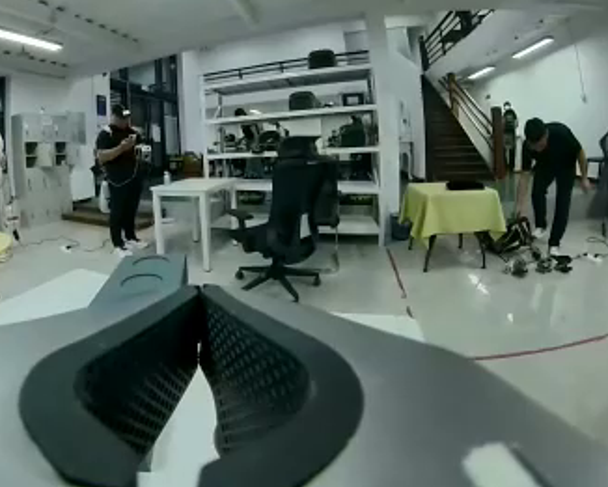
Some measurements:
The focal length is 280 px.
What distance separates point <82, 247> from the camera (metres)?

2.652 m

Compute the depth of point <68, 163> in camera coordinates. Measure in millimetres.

3387 mm

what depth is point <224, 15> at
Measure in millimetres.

2714 mm

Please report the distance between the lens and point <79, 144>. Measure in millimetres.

3536 mm

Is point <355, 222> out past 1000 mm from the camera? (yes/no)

yes

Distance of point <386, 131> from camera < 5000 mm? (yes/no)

yes

